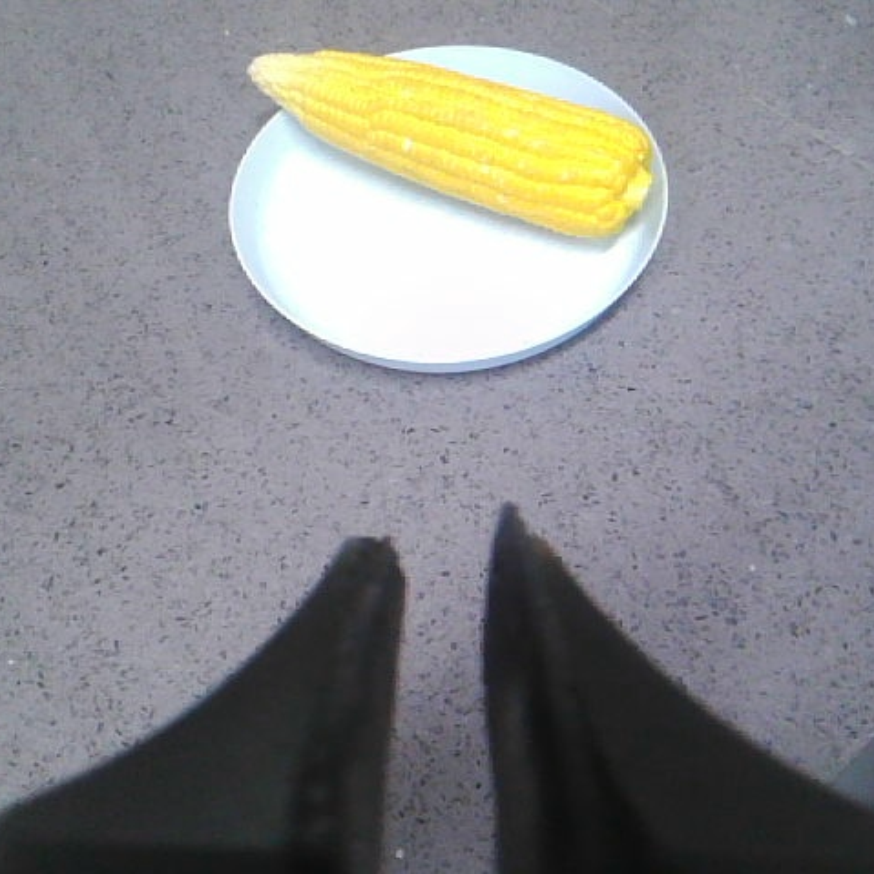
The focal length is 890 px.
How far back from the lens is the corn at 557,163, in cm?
About 34.7 centimetres
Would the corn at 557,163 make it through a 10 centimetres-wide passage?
Yep
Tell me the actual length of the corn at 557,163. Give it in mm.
About 182 millimetres
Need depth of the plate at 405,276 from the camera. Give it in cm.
About 37.1 centimetres
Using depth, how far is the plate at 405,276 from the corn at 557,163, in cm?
About 7.6 centimetres
